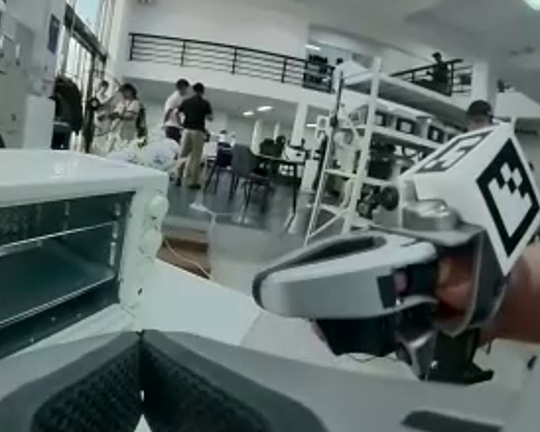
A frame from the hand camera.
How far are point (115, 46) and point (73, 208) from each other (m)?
It comes to 5.00 m.

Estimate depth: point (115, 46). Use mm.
Approximately 4023 mm.

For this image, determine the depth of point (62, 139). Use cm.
It's about 291 cm away.

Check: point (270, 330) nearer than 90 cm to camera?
No.

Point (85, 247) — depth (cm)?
It's about 47 cm away.

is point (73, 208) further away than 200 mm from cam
Yes.

